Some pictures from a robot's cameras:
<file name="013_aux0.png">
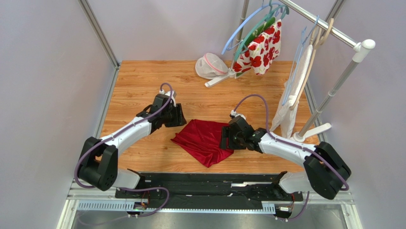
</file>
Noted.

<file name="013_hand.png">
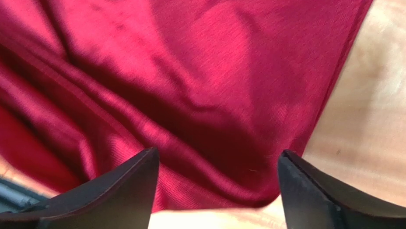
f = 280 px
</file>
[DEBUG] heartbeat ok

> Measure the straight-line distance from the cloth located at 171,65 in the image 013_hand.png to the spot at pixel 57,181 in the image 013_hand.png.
approx. 14 centimeters
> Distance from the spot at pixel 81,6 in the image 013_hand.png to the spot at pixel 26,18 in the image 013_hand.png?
approx. 5 centimeters
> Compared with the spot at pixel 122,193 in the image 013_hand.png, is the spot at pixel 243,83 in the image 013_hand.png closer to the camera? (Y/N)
N
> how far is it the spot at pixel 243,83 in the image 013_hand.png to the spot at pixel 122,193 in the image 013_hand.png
approx. 9 centimeters
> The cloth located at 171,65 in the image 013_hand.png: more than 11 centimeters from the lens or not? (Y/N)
Y
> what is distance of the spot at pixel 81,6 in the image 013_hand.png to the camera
approx. 18 centimeters
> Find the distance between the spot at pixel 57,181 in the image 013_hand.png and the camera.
approx. 23 centimeters
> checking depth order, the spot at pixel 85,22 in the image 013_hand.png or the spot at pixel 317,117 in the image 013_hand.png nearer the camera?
the spot at pixel 317,117 in the image 013_hand.png
